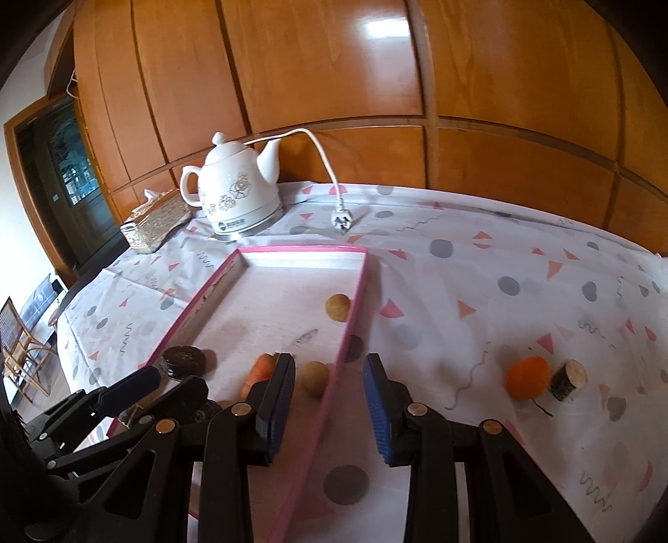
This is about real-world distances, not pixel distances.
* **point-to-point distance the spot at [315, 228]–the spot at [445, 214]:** 215 mm.
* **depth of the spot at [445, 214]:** 372 mm.
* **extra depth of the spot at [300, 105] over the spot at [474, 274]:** 124 mm.
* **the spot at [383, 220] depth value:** 397 mm.
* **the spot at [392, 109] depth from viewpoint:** 346 mm.
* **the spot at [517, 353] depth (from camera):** 191 mm.
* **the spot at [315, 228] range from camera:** 411 mm.
